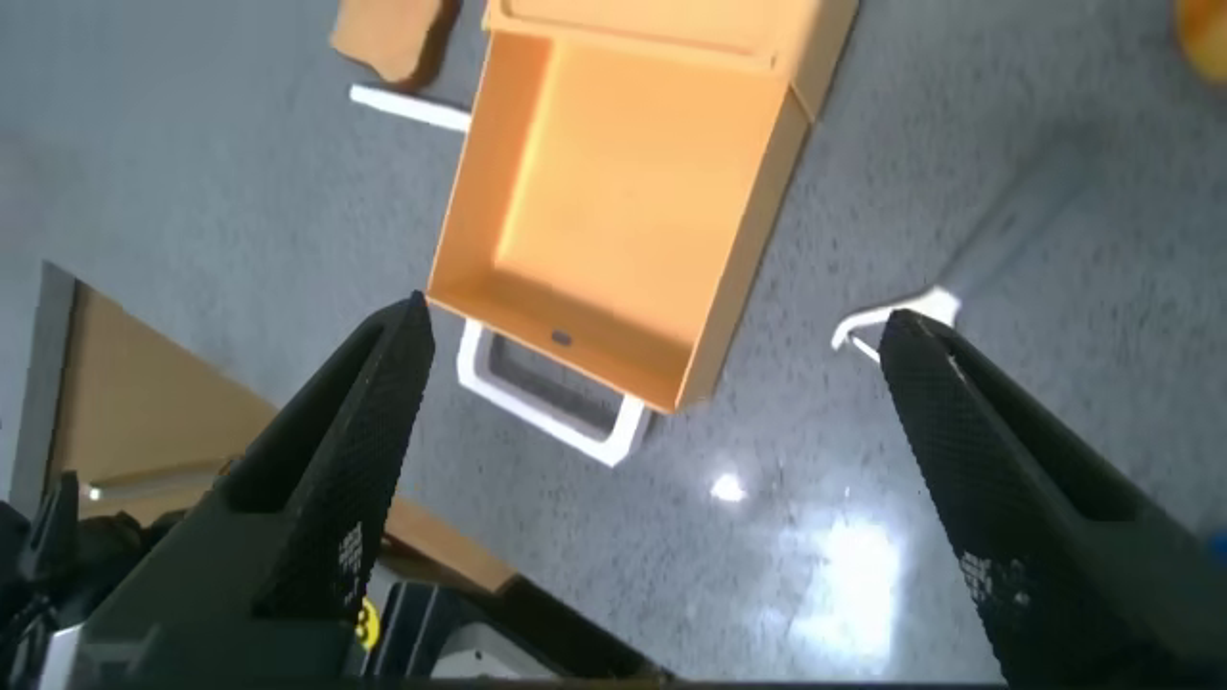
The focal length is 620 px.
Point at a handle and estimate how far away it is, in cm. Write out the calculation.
Location: (1049, 183)
Edge pixels: (997, 198), (1037, 236)
Span in pixels = sqrt((1037 - 997)**2 + (236 - 198)**2) = 55 px
Actual span ~ 2.7 cm
Depth = focal length * actual span / span in pixels = 620 * 2.7 / 55 = 30.4 cm
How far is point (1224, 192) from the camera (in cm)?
27.5
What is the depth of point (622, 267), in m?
0.41
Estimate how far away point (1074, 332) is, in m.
0.30
